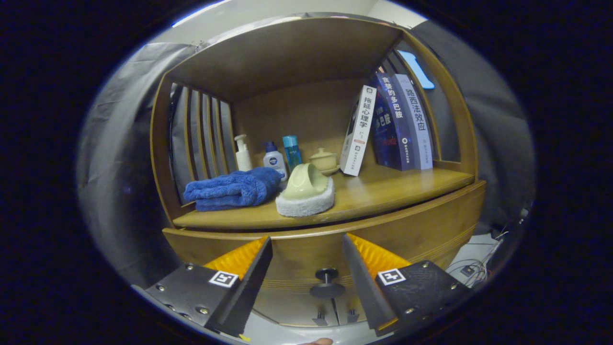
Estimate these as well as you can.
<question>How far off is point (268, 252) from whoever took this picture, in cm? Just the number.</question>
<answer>12</answer>
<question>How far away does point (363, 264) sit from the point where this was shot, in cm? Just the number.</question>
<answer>9</answer>
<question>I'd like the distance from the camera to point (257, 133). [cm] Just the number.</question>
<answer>51</answer>
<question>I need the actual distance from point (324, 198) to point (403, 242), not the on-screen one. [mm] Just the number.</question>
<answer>112</answer>
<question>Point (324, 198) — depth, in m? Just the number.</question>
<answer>0.17</answer>
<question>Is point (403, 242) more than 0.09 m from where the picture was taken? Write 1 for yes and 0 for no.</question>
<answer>1</answer>
